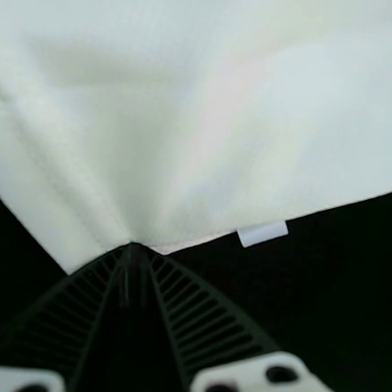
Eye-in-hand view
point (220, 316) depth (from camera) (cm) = 10
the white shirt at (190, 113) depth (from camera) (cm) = 14
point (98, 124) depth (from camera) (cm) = 14
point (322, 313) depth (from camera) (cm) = 16
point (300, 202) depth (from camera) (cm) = 16
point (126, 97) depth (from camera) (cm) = 14
